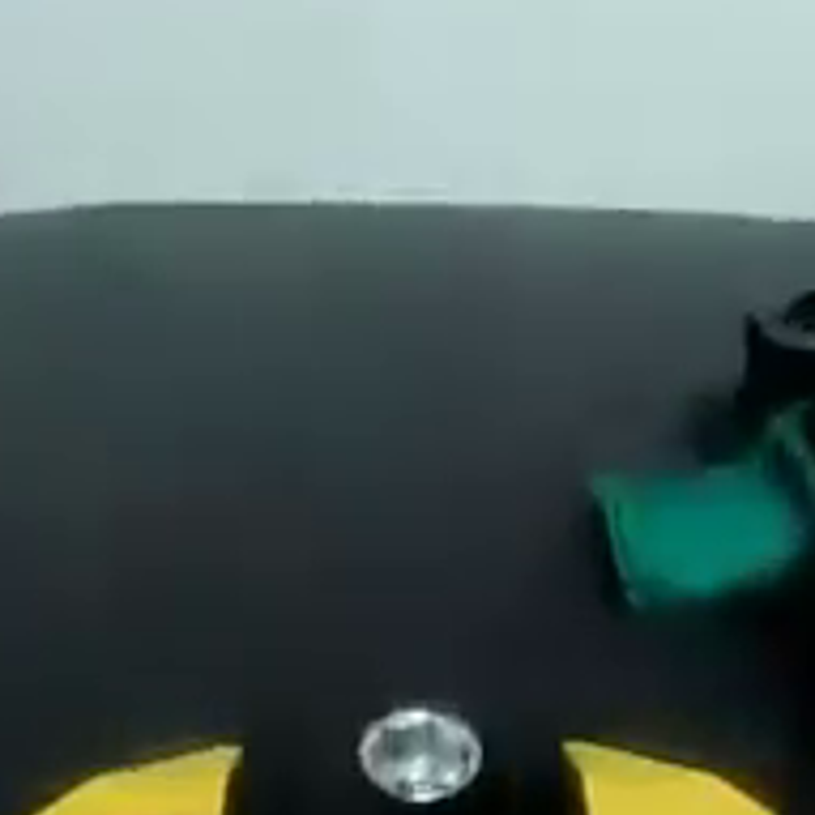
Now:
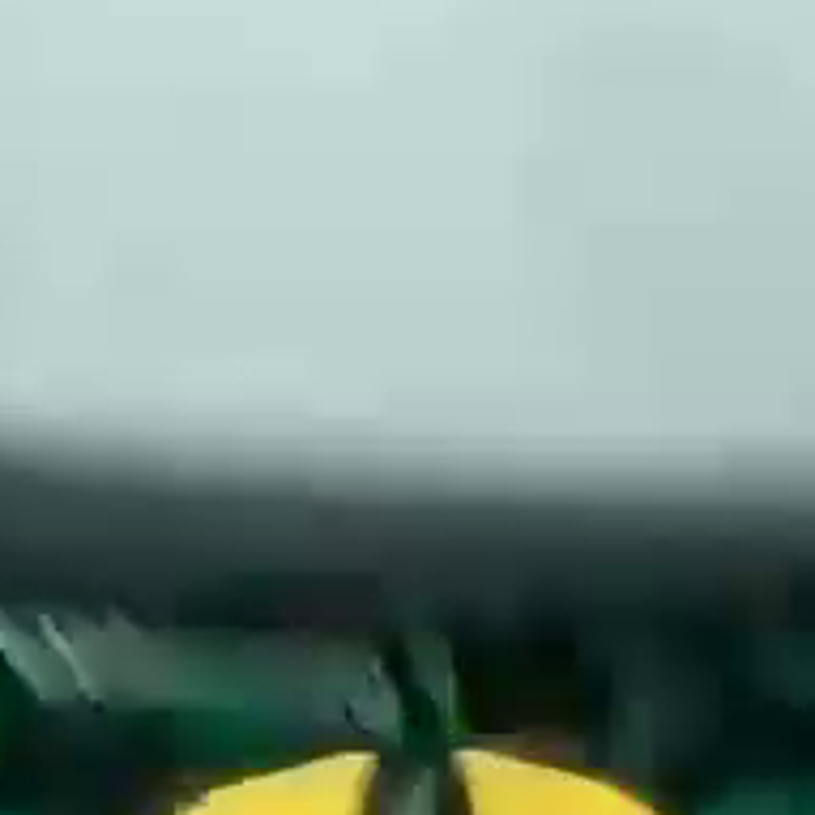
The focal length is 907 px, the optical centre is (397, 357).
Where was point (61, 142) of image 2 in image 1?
out of view
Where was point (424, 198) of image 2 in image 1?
out of view
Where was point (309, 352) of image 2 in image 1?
out of view
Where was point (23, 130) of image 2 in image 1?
out of view
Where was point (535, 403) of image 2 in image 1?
out of view
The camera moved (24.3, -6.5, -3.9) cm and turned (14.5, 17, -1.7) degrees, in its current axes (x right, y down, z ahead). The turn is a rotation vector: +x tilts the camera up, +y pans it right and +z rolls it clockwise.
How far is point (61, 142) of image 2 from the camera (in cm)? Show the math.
In image 1: out of view, so can't triangulate
Depth by eye: about 54.2 cm
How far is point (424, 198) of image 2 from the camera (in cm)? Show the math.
In image 1: out of view, so can't triangulate
Depth by eye: about 59.6 cm
